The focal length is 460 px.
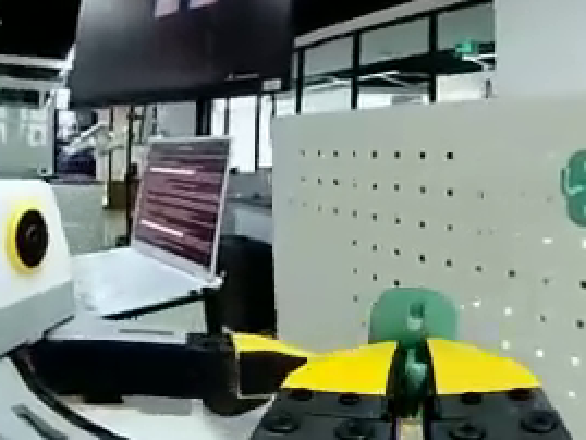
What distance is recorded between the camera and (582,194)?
0.740ft

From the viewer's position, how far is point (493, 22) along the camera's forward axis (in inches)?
129.32

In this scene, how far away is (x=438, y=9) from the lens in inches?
144.03

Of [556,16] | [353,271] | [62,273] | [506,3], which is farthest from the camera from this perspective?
[506,3]

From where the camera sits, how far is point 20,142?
497.4 cm

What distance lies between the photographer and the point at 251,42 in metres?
0.631

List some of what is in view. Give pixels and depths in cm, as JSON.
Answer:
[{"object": "mounted hook", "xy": [584, 186], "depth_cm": 22.4}, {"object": "green hook assembly", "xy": [414, 332], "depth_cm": 12.2}, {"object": "laptop", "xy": [177, 212], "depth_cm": 86.2}]

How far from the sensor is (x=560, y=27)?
7.326 feet

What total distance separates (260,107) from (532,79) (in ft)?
11.408

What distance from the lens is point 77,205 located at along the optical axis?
380.3 centimetres

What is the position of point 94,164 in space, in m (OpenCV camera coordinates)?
(-2.136, -0.483, 4.590)

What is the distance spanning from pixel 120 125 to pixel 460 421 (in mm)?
4846

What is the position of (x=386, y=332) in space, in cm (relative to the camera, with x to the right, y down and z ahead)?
(2.4, 3.1, 12.2)

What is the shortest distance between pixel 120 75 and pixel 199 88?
0.228 m

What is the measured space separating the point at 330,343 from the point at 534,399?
386mm

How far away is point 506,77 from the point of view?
257.0cm

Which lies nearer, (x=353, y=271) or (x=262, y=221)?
(x=353, y=271)

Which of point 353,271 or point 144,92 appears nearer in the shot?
point 353,271
